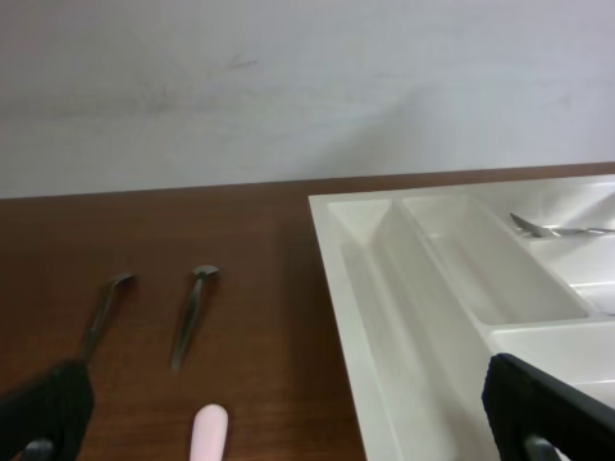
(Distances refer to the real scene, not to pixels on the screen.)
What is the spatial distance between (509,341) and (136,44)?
0.529m

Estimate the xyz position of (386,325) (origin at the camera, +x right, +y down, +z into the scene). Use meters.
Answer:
(0.069, 0.084, 0.369)

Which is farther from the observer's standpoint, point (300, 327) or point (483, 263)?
point (483, 263)

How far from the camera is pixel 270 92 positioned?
564 mm

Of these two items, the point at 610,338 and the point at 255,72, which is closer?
the point at 610,338

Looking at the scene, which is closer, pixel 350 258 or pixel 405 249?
pixel 405 249

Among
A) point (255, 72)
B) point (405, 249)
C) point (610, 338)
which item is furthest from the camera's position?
point (255, 72)

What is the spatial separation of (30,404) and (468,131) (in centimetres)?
63.5

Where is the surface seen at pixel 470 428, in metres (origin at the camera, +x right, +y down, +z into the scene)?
(0.109, 0.133, 0.281)

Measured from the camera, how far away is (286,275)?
42.9cm

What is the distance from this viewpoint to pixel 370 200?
450mm

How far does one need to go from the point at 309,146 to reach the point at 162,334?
13.84 inches

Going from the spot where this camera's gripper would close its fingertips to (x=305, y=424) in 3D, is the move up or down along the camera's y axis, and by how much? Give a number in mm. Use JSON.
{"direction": "down", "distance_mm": 97}

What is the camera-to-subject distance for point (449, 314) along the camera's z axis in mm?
327

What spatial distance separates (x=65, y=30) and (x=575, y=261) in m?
0.629

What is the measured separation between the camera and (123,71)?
1.756 ft

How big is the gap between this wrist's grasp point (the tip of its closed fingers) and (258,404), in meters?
0.221

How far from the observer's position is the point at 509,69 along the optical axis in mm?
573

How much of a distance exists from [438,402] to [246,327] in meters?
0.165

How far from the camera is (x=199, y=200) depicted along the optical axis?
23.11 inches

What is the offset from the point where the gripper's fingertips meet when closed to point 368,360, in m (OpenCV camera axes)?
(0.043, 0.049, 0.172)

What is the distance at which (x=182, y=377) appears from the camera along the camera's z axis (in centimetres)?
31.6

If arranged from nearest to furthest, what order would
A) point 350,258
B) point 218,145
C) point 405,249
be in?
1. point 405,249
2. point 350,258
3. point 218,145

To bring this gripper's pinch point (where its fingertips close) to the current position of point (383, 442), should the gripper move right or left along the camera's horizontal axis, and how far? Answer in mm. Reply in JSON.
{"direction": "right", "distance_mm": 45}

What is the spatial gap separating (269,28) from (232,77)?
0.078 meters

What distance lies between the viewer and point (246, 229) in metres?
0.511

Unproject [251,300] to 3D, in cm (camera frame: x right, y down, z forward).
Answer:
(-5.3, 6.6, 39.5)
